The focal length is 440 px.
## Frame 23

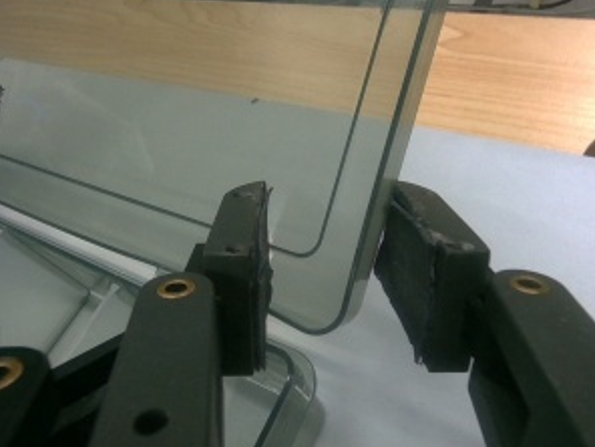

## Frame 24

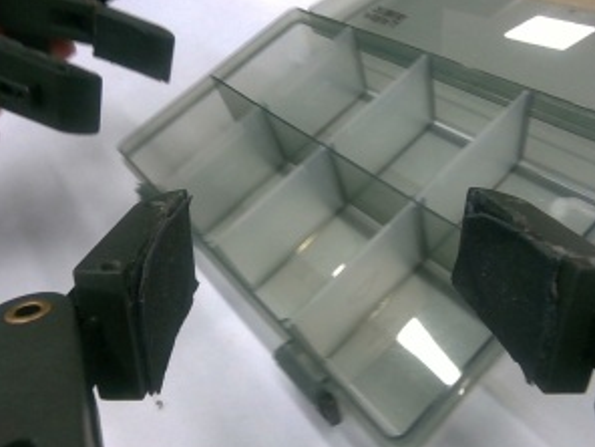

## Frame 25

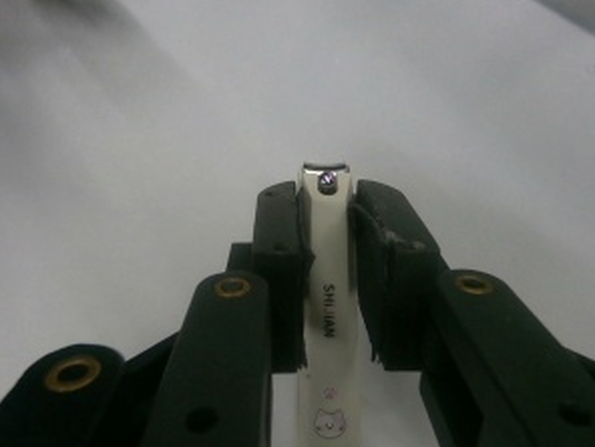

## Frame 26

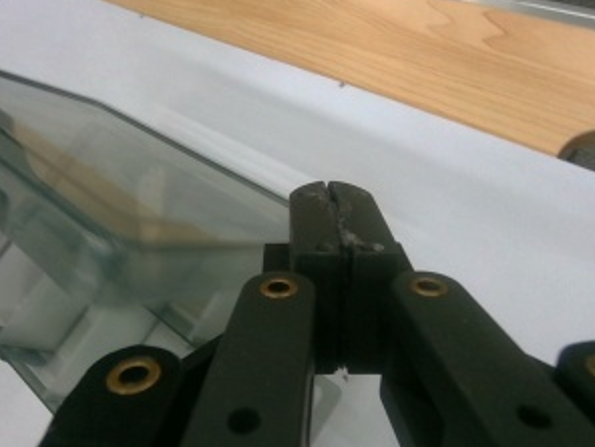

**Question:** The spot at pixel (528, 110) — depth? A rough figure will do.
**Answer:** 10 inches

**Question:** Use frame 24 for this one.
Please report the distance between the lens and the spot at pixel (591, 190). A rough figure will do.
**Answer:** 7 inches

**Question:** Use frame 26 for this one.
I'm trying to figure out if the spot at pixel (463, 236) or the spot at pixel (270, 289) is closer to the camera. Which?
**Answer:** the spot at pixel (270, 289)

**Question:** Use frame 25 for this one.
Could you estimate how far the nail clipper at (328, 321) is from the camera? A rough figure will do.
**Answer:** 4 inches

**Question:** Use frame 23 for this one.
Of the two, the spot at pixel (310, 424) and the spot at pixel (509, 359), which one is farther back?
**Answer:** the spot at pixel (310, 424)

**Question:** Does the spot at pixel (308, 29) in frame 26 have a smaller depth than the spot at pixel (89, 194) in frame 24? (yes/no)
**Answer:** no

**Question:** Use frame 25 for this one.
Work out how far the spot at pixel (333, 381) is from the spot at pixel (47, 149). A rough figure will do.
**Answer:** 6 inches

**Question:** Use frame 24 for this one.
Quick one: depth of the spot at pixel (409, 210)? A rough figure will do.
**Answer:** 6 inches

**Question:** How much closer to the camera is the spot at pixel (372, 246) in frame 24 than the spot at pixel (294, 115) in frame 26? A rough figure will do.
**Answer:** 5 inches

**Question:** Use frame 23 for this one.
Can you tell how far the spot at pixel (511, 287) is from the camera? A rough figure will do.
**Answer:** 3 inches

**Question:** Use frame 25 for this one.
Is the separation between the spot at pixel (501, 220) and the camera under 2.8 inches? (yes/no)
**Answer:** no

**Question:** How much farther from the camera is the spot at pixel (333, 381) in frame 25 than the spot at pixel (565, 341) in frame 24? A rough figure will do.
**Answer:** 1 inch

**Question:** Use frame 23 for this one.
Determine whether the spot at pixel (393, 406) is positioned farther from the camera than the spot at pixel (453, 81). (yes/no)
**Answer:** no

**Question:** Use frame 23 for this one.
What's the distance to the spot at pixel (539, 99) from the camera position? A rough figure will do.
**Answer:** 7 inches

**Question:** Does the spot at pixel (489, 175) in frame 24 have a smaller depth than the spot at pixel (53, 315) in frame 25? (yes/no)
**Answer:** no

